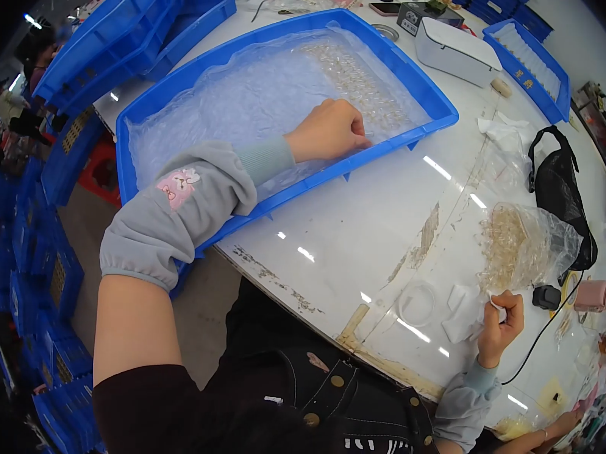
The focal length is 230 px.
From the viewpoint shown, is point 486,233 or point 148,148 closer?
point 486,233

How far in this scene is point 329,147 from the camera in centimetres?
26.0

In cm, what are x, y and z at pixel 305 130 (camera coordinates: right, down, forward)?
(0.3, -11.2, 25.4)

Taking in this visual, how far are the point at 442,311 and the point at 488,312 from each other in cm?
8.2

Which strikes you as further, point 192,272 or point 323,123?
point 192,272

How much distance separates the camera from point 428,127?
0.278 meters

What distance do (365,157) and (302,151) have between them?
0.082 meters

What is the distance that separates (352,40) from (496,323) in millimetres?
561

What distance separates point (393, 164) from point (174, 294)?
110.3 cm

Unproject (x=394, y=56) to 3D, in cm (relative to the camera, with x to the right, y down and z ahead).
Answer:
(16.3, -31.6, 31.7)

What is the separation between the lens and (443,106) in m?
0.288

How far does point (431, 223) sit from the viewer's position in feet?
1.073

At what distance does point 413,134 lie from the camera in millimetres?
277

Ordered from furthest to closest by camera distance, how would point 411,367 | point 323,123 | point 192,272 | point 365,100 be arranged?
1. point 192,272
2. point 365,100
3. point 411,367
4. point 323,123

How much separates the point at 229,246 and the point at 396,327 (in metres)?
0.288

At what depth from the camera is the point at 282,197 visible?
0.278 meters

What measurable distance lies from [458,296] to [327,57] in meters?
0.507

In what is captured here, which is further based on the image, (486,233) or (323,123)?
(486,233)

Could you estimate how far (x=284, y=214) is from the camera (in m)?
0.349

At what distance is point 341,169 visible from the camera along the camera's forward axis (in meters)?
0.276

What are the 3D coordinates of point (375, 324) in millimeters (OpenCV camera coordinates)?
(107, 146, 314)

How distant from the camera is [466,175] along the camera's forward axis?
33.4 cm

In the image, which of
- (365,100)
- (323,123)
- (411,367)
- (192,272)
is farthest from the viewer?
(192,272)
